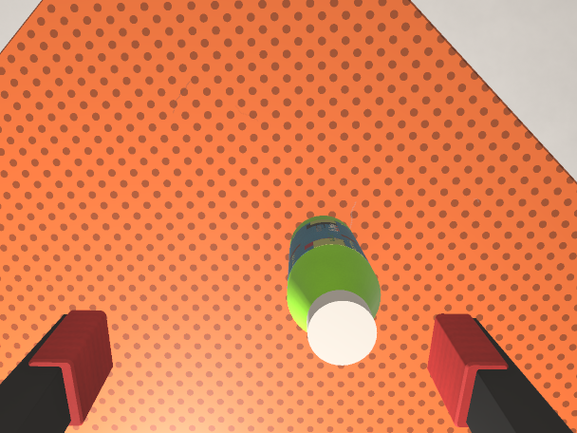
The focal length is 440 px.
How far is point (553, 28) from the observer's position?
0.915 meters

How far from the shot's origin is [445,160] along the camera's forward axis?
1.037 ft

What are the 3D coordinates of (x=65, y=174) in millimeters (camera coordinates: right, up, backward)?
(-164, 31, -323)

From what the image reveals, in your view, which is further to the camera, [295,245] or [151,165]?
[151,165]

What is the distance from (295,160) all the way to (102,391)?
0.801 ft

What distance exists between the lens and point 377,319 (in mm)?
340

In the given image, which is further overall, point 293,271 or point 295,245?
point 295,245

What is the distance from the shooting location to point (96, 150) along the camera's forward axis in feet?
1.047

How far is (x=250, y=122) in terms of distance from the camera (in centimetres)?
31.3

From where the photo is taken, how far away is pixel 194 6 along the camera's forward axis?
0.299 meters

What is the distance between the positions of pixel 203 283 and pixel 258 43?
7.09 inches

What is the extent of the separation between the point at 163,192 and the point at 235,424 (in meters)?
0.198

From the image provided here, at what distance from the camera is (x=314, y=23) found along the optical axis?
300 millimetres

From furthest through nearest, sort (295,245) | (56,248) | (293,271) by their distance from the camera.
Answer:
(56,248)
(295,245)
(293,271)

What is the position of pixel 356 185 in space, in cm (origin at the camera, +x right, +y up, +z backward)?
(4.9, 2.3, -32.1)

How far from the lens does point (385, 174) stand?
0.319 meters

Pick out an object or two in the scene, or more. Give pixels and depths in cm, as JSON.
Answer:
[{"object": "bottle", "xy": [332, 291], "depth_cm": 20.0}]

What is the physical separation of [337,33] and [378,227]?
0.139 m
